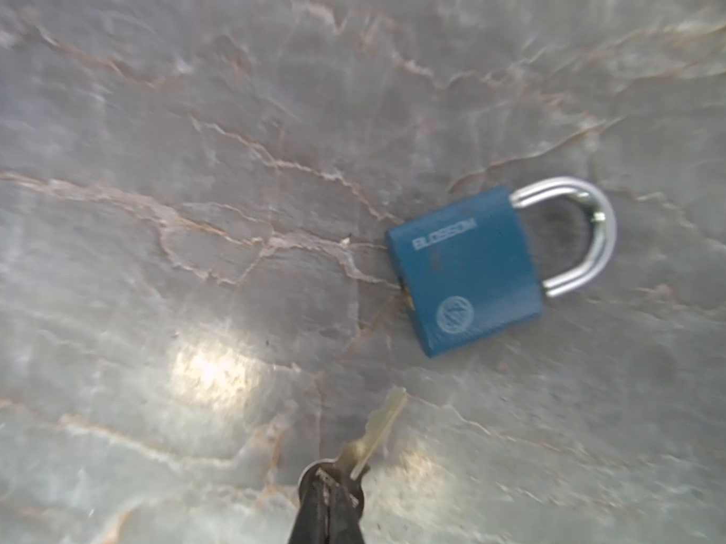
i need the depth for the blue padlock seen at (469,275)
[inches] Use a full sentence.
Looking through the camera, the blue padlock seen at (469,275) is about 3.8 inches away.
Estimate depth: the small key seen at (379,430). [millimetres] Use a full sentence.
From the lens, the small key seen at (379,430) is about 117 millimetres away.
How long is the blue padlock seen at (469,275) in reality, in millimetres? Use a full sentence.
End to end, the blue padlock seen at (469,275) spans about 66 millimetres.
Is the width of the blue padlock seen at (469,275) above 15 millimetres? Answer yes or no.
yes
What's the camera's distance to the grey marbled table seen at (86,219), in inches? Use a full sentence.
The camera sees the grey marbled table seen at (86,219) at a depth of 4.4 inches.
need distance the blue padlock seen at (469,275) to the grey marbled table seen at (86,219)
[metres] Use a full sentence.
The Euclidean distance from the blue padlock seen at (469,275) to the grey marbled table seen at (86,219) measures 0.116 metres.
